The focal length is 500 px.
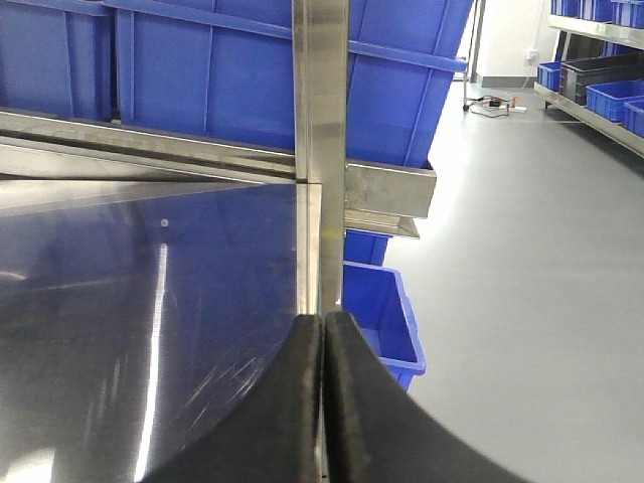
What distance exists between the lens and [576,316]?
169.6cm

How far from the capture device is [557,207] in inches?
98.93

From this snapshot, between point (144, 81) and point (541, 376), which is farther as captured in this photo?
point (541, 376)

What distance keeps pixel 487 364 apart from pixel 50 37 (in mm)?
1340

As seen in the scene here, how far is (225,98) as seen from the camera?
2.284 ft

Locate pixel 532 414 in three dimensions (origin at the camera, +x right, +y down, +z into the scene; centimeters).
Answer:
(54.9, 49.2, 130.5)

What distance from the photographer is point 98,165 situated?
0.659 m

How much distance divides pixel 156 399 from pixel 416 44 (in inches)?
21.74

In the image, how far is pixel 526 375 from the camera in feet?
4.700

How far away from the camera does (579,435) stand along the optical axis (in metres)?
1.244

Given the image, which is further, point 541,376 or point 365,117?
point 541,376

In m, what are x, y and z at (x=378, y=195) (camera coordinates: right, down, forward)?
(0.083, -0.042, 0.719)

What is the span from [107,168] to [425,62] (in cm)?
44.1

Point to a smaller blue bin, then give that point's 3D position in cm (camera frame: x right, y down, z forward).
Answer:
[378, 312], at (15.4, 23.5, 133.8)

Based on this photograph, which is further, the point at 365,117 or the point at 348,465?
the point at 365,117

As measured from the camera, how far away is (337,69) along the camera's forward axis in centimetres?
58.5

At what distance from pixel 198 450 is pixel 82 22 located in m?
0.715

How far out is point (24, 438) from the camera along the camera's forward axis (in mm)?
274
